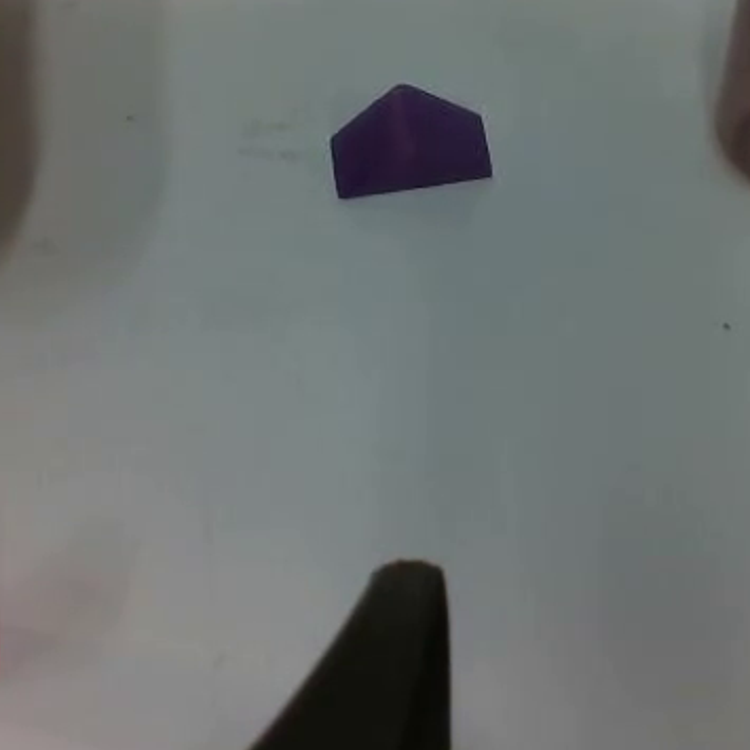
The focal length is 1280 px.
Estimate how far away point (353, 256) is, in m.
0.472
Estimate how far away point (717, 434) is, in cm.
43.9
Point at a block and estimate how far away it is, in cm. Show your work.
Pixel: (408, 144)
Edges: (331, 149), (483, 125)
Apparent size = √((483 - 331)² + (149 - 125)²) = 154 px
Physical size ≈ 5.9 cm
Depth = focal length × physical size / apparent size = 1280 × 5.9 / 154 = 49.0 cm
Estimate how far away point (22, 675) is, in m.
0.405
